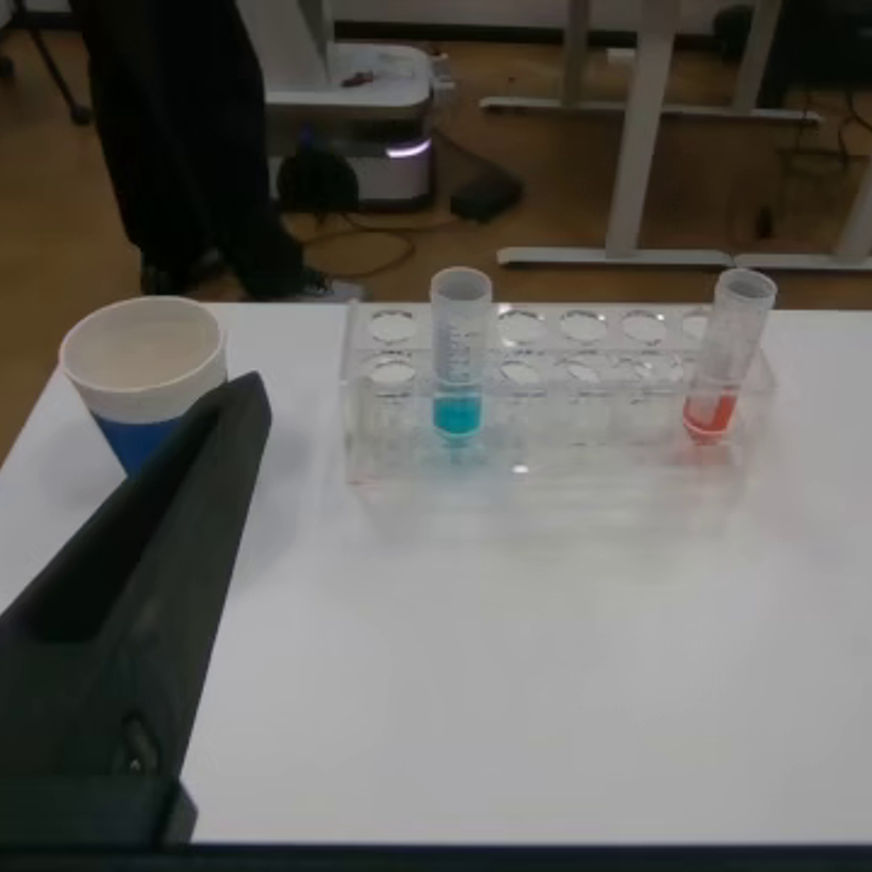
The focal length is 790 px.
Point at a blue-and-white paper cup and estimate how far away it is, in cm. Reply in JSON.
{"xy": [144, 352], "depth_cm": 40.1}
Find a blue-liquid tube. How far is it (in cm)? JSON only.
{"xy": [461, 287], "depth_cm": 39.2}
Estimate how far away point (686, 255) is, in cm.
194.9
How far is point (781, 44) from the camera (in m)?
2.720
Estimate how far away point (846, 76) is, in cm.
291.3
